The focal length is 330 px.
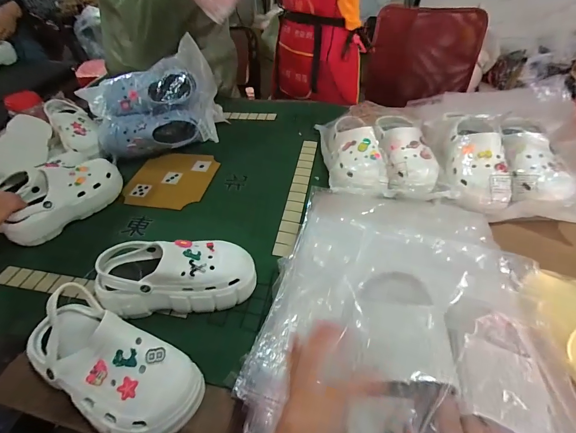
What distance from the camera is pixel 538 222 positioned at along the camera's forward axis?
0.661 m

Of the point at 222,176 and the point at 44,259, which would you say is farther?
the point at 222,176

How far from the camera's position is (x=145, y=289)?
496 millimetres

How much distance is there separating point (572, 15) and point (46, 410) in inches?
110.93

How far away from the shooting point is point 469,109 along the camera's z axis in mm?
912

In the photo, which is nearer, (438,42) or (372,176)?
(372,176)

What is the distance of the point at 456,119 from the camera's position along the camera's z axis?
2.493 feet

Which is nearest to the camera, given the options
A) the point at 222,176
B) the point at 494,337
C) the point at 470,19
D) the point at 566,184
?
the point at 494,337

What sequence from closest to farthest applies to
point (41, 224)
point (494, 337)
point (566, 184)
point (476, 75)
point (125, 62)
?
point (494, 337)
point (566, 184)
point (41, 224)
point (125, 62)
point (476, 75)

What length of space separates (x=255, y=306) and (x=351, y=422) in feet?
0.840

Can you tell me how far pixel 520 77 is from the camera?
1945 millimetres

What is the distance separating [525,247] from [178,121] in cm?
82.0

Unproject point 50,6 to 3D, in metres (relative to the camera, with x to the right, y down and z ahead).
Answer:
(-1.003, -0.886, 1.286)

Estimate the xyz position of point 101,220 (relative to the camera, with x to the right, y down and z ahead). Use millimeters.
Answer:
(-423, 7, 730)

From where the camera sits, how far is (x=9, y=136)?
0.743 metres

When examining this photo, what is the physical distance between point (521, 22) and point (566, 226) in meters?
2.013

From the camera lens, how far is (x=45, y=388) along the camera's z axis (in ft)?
1.528

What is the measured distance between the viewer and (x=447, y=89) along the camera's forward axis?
1.360 meters

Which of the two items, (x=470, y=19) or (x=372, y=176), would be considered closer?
(x=372, y=176)

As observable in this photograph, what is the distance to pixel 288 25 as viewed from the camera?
972mm

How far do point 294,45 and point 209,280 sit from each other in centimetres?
82.0

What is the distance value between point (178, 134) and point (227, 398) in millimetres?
627

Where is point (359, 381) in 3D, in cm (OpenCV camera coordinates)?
(7.1, 16.4, 34.1)
